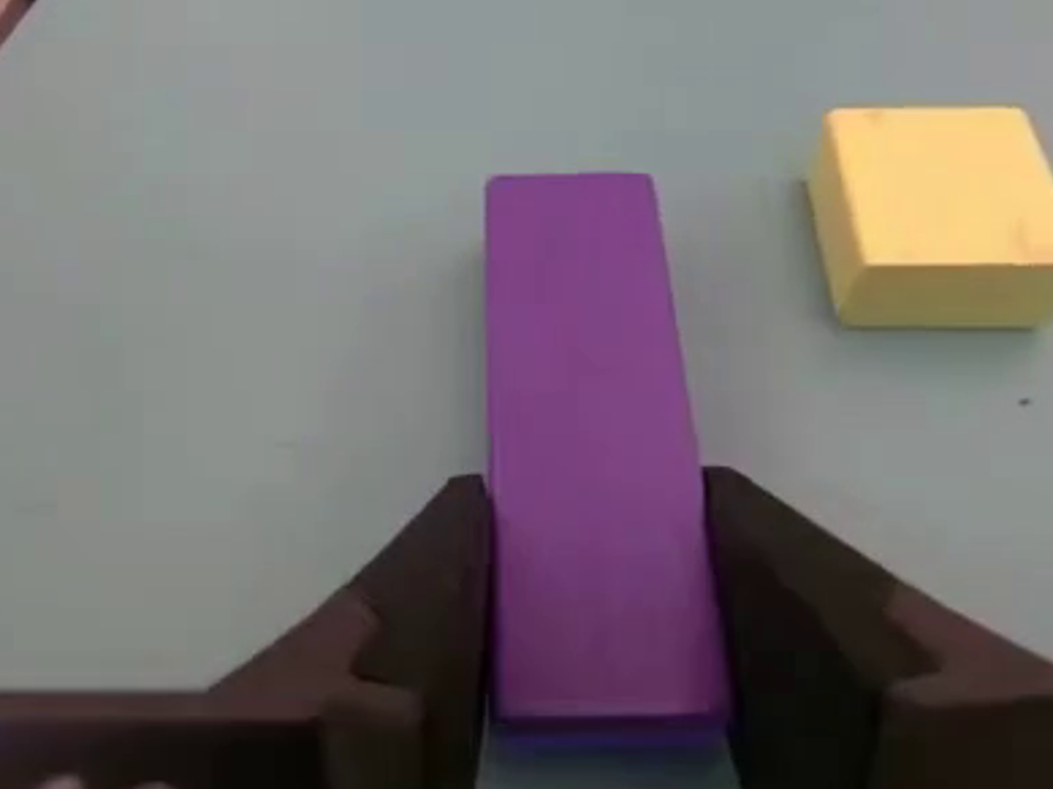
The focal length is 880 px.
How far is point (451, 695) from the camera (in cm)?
7.1
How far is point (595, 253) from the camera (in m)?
0.115
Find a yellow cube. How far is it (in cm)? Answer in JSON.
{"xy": [951, 215], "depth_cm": 11.6}
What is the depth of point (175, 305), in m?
0.124
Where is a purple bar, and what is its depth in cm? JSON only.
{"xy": [601, 451], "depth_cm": 9.9}
